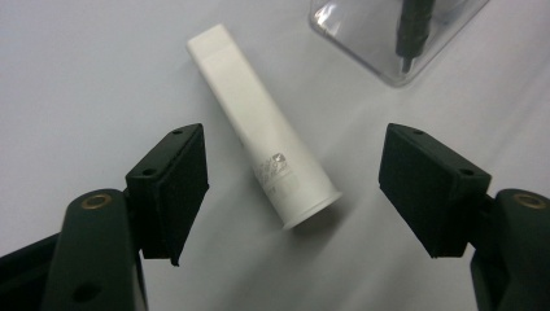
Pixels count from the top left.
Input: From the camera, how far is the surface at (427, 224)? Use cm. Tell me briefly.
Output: Roughly 7.8 centimetres.
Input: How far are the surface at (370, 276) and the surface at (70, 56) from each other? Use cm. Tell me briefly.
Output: About 18.1 centimetres.
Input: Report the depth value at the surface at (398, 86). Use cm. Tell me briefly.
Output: It's roughly 13.4 centimetres from the lens.
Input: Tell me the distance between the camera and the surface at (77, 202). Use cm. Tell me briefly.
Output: The depth is 6.7 centimetres.
